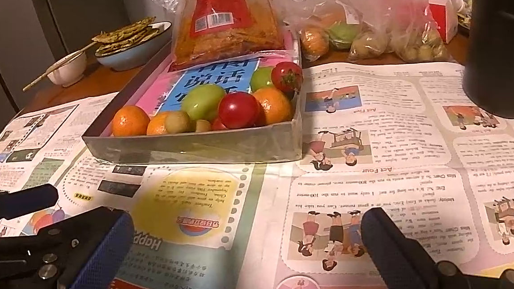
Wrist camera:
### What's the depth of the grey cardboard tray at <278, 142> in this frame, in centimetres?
21.4 cm.

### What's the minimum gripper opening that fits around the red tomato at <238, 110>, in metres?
0.033 m.

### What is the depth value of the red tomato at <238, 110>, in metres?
0.205 m.

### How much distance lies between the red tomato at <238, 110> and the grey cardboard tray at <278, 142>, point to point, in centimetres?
4.0 cm.

